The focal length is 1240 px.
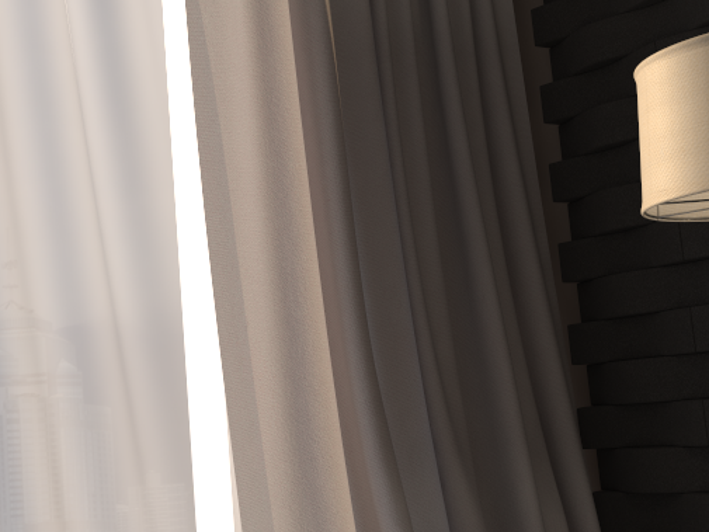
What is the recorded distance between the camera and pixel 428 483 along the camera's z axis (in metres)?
2.64

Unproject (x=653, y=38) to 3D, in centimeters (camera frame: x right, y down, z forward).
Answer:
(69, -52, 277)

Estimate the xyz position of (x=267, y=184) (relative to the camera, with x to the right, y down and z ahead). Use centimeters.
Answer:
(-18, -17, 259)

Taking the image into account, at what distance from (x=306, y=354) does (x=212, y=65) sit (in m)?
0.62

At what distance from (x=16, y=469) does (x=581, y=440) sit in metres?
1.37

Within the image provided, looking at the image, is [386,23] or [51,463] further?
[386,23]

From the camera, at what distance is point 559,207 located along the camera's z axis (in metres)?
3.13

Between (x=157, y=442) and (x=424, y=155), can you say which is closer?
(x=157, y=442)

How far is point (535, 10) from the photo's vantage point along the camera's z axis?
3.06m

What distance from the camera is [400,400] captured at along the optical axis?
2.66 m

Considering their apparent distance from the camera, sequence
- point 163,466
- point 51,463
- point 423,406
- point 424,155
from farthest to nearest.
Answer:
point 424,155 → point 423,406 → point 163,466 → point 51,463

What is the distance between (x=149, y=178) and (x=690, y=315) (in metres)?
1.18

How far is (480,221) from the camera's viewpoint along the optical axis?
285 cm

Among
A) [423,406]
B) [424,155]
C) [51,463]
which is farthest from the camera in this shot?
[424,155]

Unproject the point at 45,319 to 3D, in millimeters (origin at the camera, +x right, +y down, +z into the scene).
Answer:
(-558, 95, 2275)

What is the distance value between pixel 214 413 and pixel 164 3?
2.76 ft

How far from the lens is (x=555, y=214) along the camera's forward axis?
3.14 metres

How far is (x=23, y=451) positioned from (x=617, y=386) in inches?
53.6

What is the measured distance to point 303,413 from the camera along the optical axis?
2520 millimetres

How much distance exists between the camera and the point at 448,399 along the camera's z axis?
2.74 m

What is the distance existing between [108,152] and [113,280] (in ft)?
0.83

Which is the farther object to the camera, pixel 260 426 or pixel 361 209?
pixel 361 209

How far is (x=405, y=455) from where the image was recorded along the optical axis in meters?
2.64
